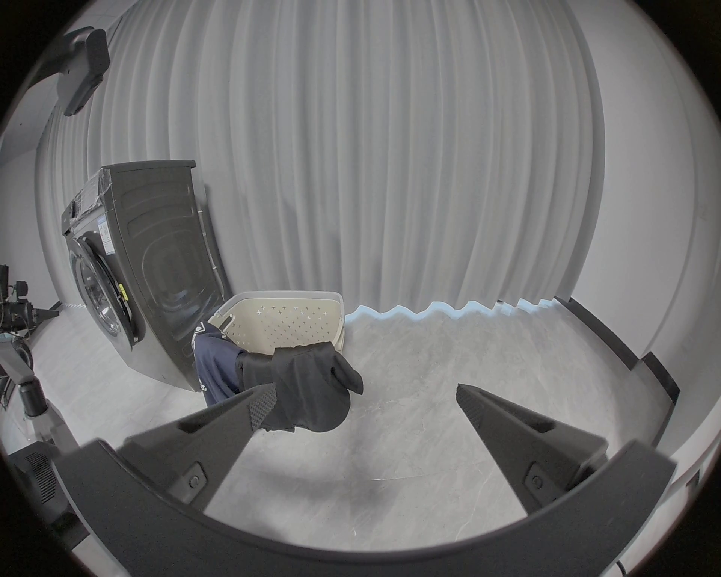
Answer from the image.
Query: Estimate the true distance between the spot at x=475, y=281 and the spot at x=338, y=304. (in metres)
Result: 0.807
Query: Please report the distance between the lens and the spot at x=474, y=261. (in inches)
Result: 35.4
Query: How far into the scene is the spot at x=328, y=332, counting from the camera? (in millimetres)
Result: 661
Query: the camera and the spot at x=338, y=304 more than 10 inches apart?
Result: yep
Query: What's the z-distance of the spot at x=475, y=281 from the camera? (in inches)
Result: 38.9
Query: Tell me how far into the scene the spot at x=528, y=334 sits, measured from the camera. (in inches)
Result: 34.3
